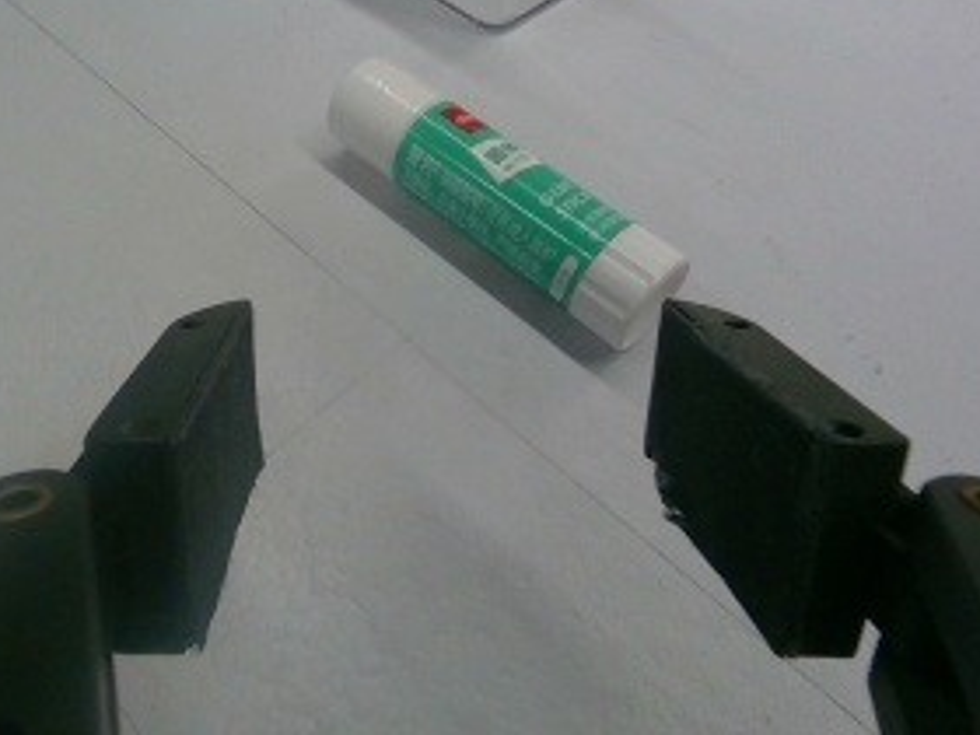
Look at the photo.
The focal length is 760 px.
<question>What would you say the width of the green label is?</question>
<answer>~0.9in</answer>
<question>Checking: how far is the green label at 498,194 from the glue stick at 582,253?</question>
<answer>~0.9in</answer>
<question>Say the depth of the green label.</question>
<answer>~6.9in</answer>
